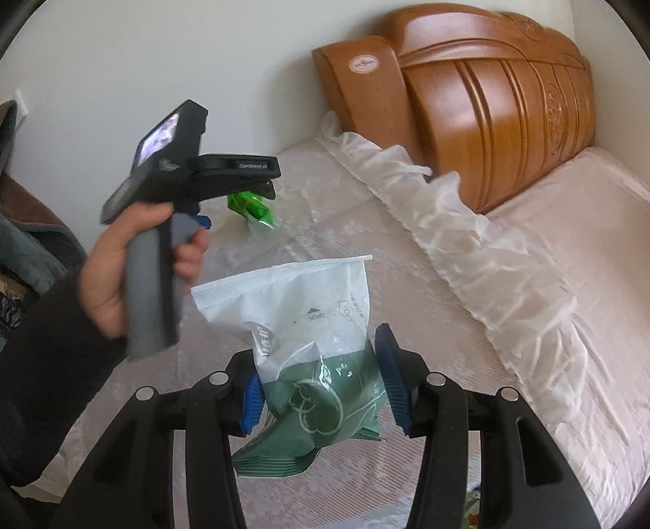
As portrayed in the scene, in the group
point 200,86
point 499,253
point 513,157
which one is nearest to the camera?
point 499,253

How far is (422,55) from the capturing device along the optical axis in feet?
1.176

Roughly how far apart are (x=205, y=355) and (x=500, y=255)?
1.039 feet

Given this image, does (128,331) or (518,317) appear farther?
(518,317)

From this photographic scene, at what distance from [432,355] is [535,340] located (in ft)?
0.302

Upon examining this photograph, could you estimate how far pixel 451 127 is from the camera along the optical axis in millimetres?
428

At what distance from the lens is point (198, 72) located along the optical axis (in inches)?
13.41

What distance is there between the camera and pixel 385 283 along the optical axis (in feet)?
0.784

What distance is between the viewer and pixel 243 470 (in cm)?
7.5

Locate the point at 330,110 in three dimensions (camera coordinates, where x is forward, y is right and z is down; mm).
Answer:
(460, 10, -314)

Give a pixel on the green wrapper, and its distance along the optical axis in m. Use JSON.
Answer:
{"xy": [251, 208], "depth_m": 0.325}

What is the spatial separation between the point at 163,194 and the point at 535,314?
0.979 ft

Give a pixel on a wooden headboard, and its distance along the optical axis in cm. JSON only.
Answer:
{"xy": [485, 104], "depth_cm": 41.8}

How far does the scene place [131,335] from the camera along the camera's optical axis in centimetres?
11.7

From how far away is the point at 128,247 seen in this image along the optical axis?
5.07 inches

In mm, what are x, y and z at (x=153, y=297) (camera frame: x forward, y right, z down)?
(133, -107, 20)

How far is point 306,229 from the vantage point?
31.9cm

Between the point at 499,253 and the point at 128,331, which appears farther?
the point at 499,253

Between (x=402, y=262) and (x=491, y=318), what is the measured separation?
0.340 feet
